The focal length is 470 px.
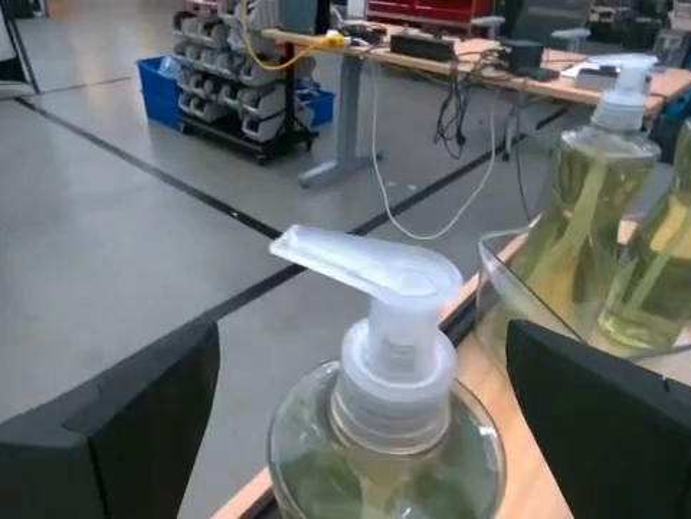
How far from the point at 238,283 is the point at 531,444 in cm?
163.0

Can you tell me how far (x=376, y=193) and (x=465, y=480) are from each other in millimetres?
2546

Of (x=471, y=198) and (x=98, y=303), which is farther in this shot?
(x=471, y=198)

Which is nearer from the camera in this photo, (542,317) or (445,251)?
(542,317)

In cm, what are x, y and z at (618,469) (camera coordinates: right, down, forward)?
(4.3, 3.3, 7.4)

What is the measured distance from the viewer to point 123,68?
4.491 metres

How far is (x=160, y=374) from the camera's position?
7.5cm

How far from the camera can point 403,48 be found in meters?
1.936

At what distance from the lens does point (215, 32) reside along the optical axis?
263.6cm

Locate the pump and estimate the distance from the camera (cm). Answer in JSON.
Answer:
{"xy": [363, 274], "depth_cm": 9.7}

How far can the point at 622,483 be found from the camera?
0.073m

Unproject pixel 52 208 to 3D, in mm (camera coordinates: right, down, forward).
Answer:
(-1495, -261, 2299)

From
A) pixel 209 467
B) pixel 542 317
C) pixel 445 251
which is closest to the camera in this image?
pixel 542 317

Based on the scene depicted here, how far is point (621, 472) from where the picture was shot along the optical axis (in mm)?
73

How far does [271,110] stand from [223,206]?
717 mm

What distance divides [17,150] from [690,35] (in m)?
4.533

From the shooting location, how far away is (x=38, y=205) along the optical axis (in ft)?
7.604

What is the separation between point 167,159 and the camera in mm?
2877
